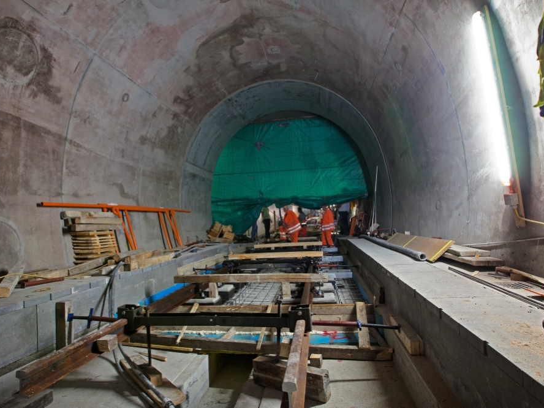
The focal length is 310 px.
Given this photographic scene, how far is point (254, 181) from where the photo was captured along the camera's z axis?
13.1 meters

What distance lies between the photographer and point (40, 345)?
354 cm

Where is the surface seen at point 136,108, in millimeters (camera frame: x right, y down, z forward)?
(-3216, -2271, 7370)

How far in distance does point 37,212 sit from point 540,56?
6752 millimetres

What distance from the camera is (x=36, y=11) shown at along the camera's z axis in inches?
183

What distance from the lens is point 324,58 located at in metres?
8.11

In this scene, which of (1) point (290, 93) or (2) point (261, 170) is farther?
(2) point (261, 170)

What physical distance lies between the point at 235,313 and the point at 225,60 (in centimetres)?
763

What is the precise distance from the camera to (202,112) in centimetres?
997

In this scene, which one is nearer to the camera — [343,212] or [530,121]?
[530,121]

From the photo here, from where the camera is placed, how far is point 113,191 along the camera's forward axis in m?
7.24

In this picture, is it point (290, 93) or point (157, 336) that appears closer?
point (157, 336)

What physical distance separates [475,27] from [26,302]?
20.1 ft

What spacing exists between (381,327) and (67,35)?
20.9ft

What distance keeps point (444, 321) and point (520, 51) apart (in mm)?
3134

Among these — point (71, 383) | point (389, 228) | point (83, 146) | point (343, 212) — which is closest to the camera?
point (71, 383)

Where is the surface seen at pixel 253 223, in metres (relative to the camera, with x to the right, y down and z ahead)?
(-0.79, 0.84, 13.17)

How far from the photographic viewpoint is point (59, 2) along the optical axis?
15.5ft

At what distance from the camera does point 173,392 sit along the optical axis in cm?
288

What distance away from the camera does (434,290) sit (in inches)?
119

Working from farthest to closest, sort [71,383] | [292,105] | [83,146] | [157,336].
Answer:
[292,105] > [83,146] > [157,336] > [71,383]

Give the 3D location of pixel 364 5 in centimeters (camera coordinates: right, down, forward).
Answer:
(155, -336, 532)

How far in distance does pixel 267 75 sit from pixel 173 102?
10.4 ft
